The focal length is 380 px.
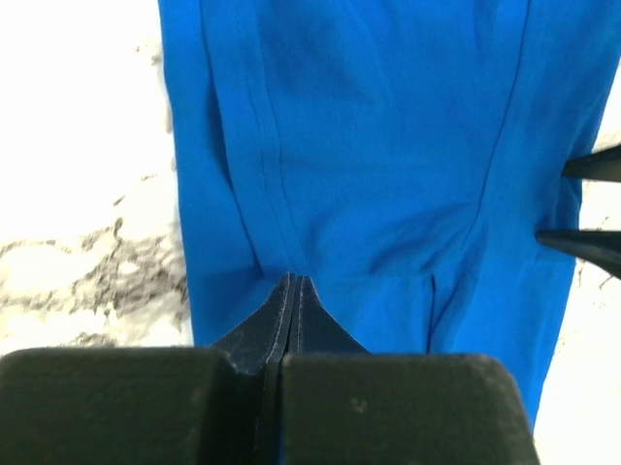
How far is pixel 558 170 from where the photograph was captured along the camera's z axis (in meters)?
0.208

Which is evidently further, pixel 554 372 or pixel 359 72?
pixel 554 372

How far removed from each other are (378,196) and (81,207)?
117 millimetres

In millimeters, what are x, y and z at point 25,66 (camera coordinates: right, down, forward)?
(-91, -54, 120)

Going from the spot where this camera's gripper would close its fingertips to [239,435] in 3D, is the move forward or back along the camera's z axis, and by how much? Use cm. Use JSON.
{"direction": "back", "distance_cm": 9.5}

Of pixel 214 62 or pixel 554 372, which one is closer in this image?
pixel 214 62

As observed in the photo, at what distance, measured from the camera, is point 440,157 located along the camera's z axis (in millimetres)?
174

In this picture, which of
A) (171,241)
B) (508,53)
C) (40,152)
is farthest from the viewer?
(508,53)

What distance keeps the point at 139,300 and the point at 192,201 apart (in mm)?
46

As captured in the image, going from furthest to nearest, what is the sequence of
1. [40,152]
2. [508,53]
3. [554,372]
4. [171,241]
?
1. [554,372]
2. [508,53]
3. [171,241]
4. [40,152]

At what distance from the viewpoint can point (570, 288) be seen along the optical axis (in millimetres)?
233

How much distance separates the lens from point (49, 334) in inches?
5.55

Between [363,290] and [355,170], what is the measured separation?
5.5 centimetres

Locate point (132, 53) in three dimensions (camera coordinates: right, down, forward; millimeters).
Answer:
(-62, -63, 129)

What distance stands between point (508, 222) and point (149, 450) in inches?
8.31

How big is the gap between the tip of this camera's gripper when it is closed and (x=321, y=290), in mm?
23

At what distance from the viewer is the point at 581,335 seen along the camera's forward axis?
10.75 inches

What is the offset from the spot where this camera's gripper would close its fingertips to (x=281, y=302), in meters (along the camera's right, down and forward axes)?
(-0.003, 0.001, -0.036)

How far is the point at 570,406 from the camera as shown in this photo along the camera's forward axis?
29.1 centimetres

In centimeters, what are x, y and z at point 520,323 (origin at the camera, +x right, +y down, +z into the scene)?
(12.6, 5.2, 22.9)

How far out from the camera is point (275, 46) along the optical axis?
0.449 ft

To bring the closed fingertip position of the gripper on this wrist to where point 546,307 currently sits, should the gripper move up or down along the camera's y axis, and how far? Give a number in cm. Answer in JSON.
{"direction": "down", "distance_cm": 2.4}

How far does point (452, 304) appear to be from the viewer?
0.647ft

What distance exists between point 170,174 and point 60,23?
0.187 feet

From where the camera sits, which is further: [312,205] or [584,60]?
[584,60]

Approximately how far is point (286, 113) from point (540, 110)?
13.7 cm

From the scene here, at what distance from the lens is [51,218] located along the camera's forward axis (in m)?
0.132
